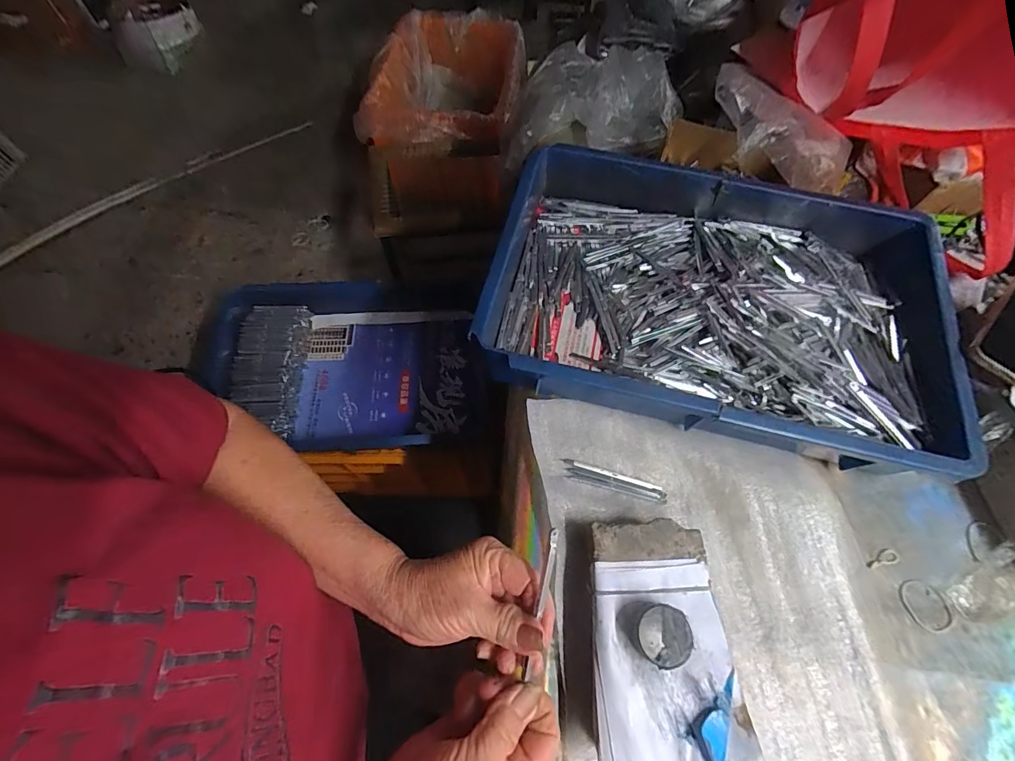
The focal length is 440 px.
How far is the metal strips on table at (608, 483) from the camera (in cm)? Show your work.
Endpoints: (563, 466), (667, 498)
True span ≈ 10.0 cm
Apparent span = sqrt((667 - 563)^2 + (498 - 466)^2) = 109 px
Distance from the camera = focal length * true span / apparent span = 440 * 10.0 / 109 = 40.4 cm
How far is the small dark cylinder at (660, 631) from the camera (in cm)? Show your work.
Endpoints: (619, 628), (692, 629)
True span ≈ 5.1 cm
Apparent span = sqrt((692 - 619)^2 + (629 - 628)^2) = 73 px
Distance from the camera = focal length * true span / apparent span = 440 * 5.1 / 73 = 30.7 cm
